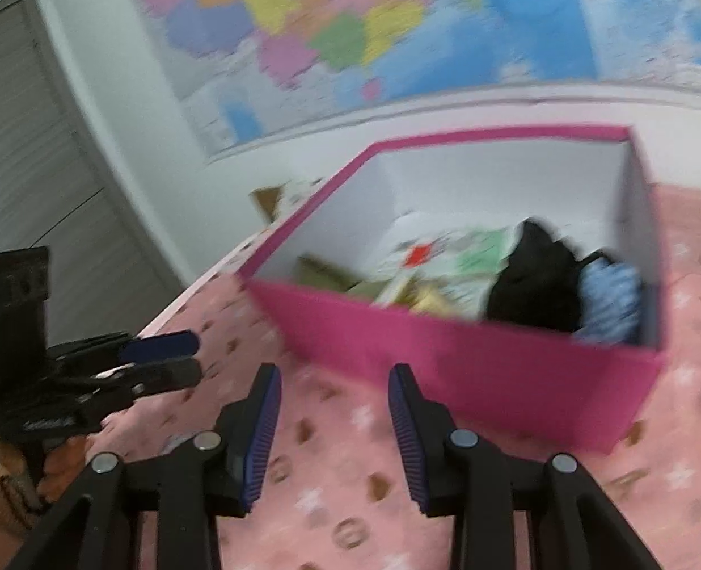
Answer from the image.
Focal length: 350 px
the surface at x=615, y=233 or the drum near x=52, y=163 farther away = Can't see any drum
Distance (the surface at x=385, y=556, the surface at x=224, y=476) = 156 mm
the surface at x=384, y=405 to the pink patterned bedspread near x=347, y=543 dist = 107 mm
